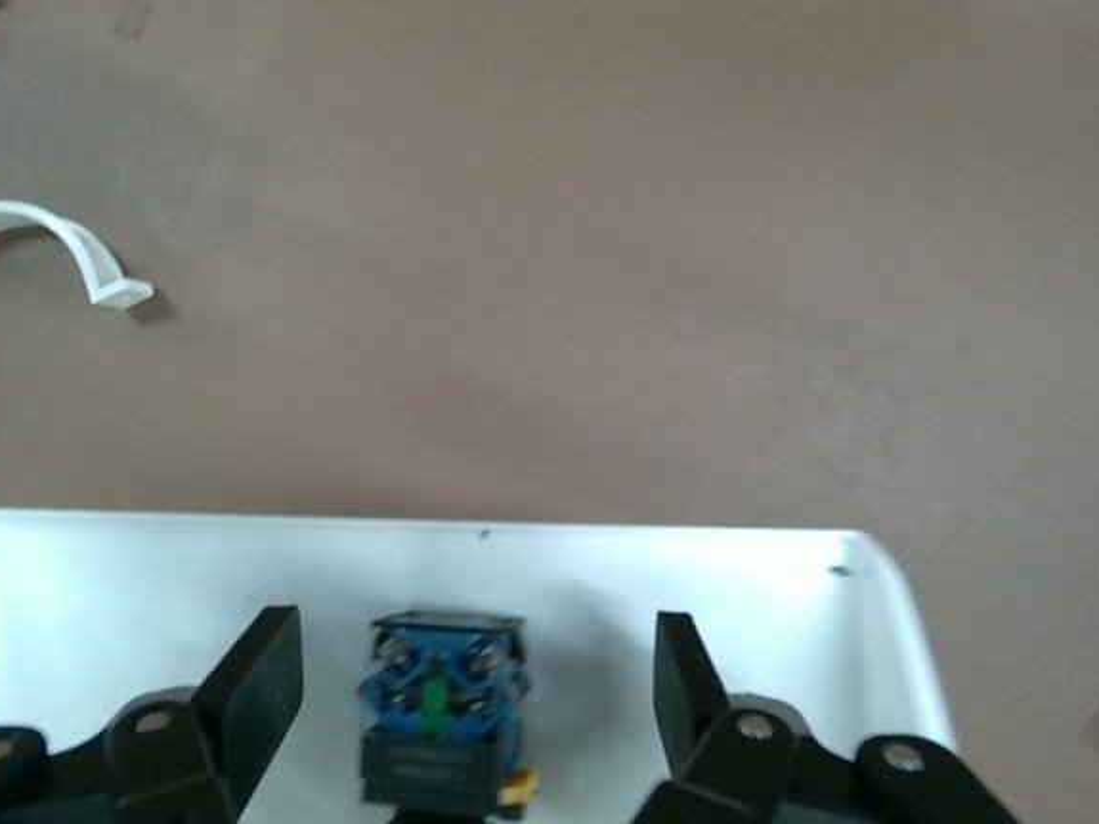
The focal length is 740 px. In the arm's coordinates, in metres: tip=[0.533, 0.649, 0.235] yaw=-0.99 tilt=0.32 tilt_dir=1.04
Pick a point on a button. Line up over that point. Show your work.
Button: at (440, 710)
Spot straight below the gripper: (494, 627)
Error right in the image ~ -0.012 m
Error up in the image ~ -0.018 m
Image right, in the arm's axes = (cos(yaw), sin(yaw)) = (cos(-0.99), sin(-0.99)) = (0.549, -0.836)
Image up, in the arm's axes = (-sin(yaw), cos(yaw)) = (0.836, 0.549)
Move = error right * image right + error up * image up = -0.012 * (0.549, -0.836) + (-0.018) * (0.836, 0.549) = (-0.022, 0.000) m
Target = tip + move = (0.533, 0.649) + (-0.022, 0.000) = (0.511, 0.649) m
Distance to move = sqrt((-0.022)**2 + 0.000**2) = 0.022 m
Lined up before moving (within 0.02 m)? 0.022 >= 0.02, so no
